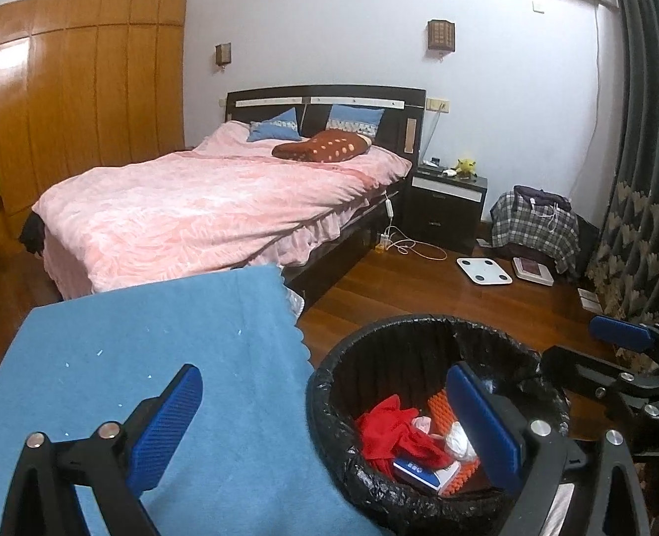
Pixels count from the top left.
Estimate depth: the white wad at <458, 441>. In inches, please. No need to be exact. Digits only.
13

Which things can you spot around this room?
I can see a bed with pillows, a nightstand, wall lamps, a scale on the floor, a patterned curtain, a table covered in cloth and a lined bin with items inside.

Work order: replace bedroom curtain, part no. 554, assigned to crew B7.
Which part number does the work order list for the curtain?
Part no. 554

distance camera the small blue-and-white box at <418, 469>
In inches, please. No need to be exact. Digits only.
13

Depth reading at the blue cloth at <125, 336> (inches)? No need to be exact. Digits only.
16

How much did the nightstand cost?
The photo can't tell me what the nightstand cost.

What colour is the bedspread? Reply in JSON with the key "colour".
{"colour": "pink"}

